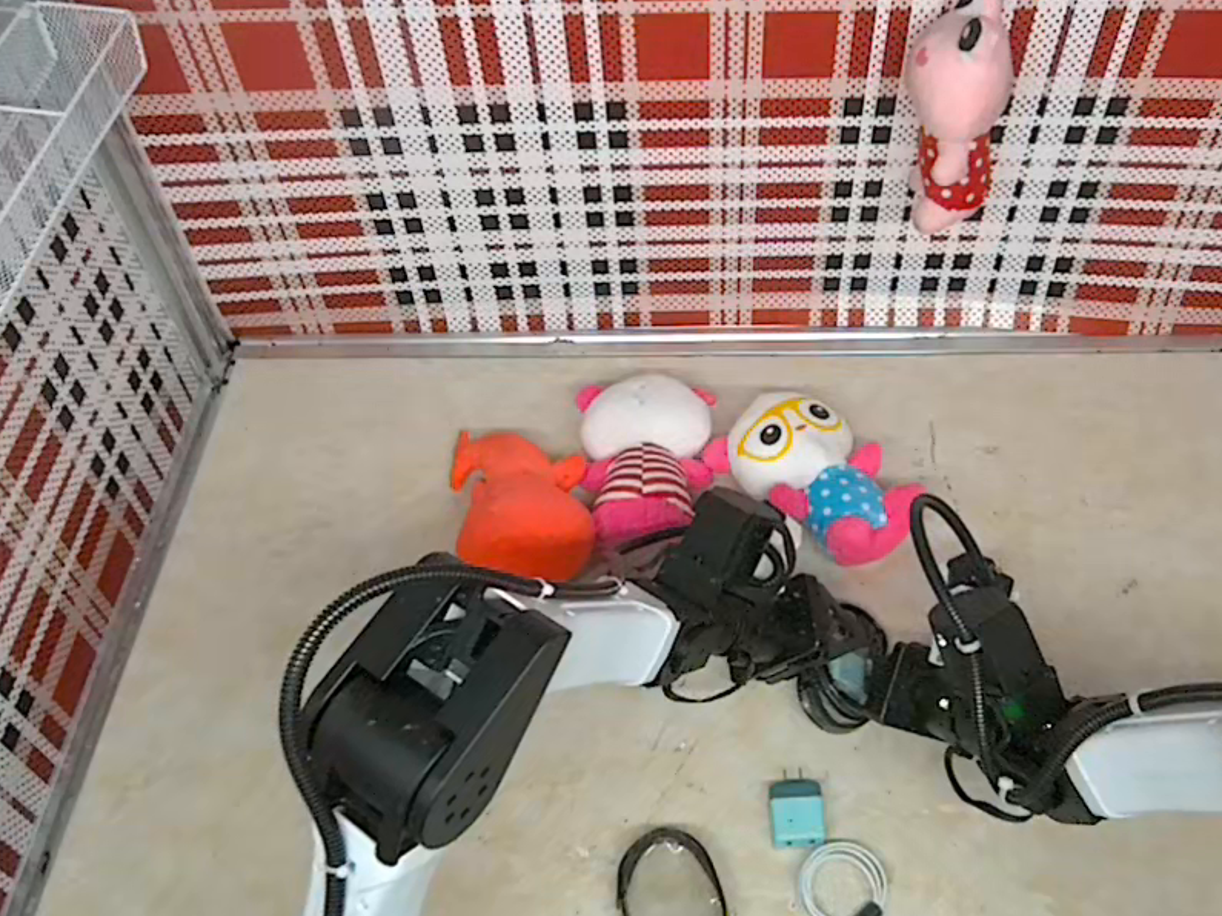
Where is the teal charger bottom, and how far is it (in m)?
(798, 810), 0.882 m
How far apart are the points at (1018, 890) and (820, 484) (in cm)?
37.6
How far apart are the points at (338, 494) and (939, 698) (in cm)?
62.3
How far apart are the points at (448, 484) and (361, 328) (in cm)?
25.9
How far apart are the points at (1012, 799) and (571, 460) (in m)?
0.53
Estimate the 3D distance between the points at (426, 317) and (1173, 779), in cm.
93.5
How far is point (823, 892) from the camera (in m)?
0.86
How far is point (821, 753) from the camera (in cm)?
94.0
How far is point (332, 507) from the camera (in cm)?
110.6
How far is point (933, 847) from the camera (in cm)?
88.8
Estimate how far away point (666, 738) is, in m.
0.94
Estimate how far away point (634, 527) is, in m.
1.00
